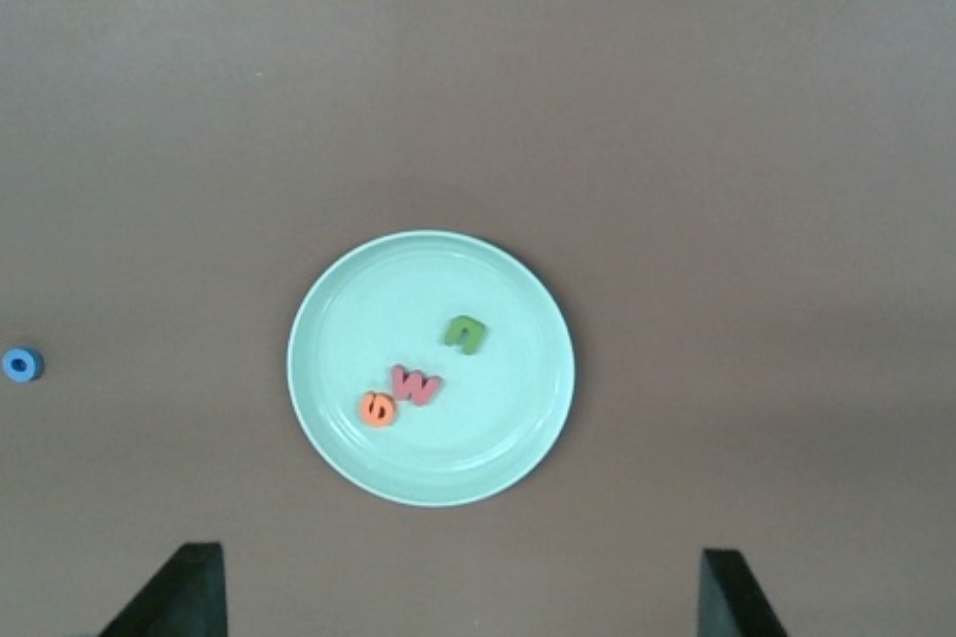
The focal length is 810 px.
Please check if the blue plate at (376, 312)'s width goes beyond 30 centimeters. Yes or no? No.
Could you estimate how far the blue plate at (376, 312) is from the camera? 57.1 centimeters.
